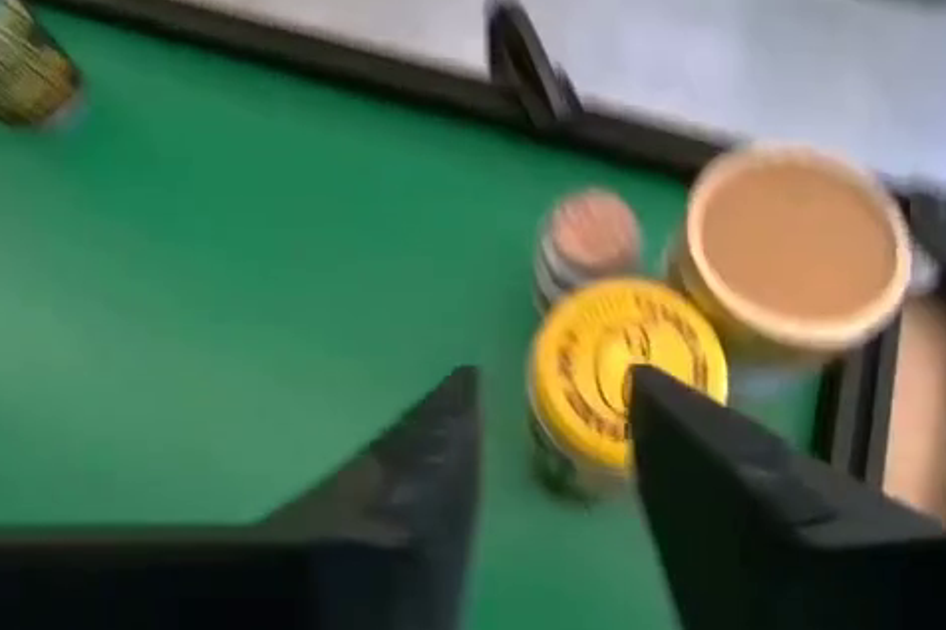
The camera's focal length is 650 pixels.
- true width of the flat tan lid at [795, 249]: 2.3 inches
- more remote of the smaller brownish-topped jar at [589, 235] and the flat tan lid at [795, 249]: The smaller brownish-topped jar
